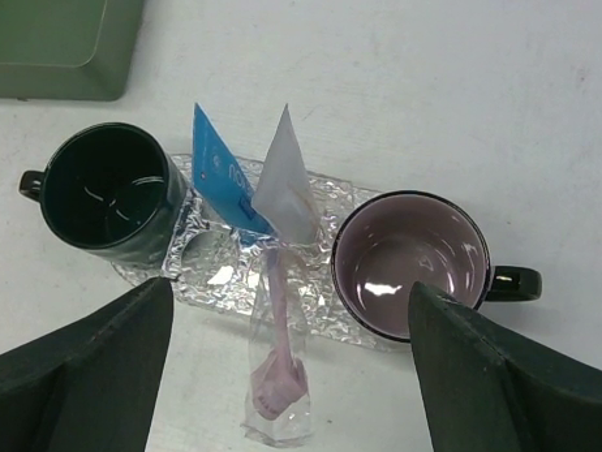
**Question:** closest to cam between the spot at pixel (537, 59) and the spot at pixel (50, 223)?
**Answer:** The spot at pixel (50, 223) sits closer.

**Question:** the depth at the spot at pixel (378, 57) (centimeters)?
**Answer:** Roughly 43.1 cm from the viewpoint.

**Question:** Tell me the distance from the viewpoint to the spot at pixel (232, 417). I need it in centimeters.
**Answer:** Roughly 36.6 cm.

